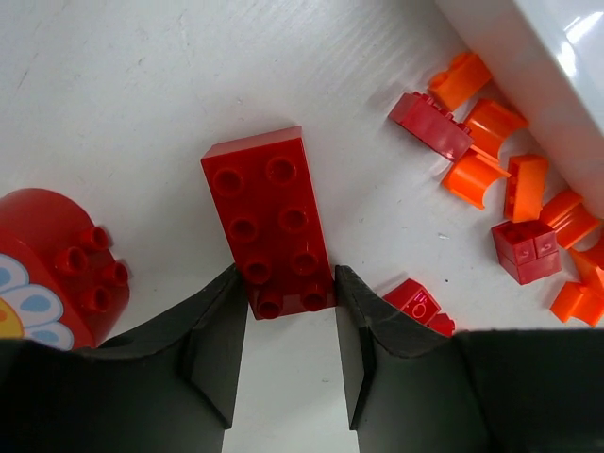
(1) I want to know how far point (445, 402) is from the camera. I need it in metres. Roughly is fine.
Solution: 0.04
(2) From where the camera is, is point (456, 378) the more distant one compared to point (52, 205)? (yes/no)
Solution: No.
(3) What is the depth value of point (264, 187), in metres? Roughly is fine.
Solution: 0.11
